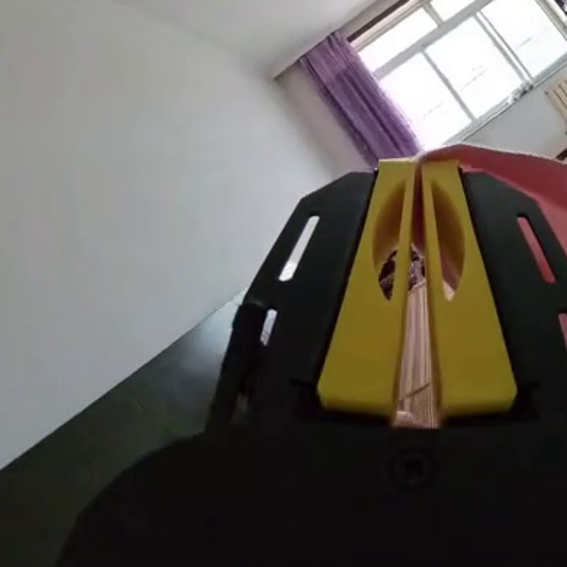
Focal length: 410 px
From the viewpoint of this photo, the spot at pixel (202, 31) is 3588 mm away.
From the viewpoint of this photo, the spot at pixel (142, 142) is 2543 mm away.
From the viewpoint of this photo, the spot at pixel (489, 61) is 4480 mm away.
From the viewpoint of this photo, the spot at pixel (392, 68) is 5022 mm away.
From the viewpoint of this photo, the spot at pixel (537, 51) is 4158 mm away.
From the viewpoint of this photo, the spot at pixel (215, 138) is 3354 mm away.
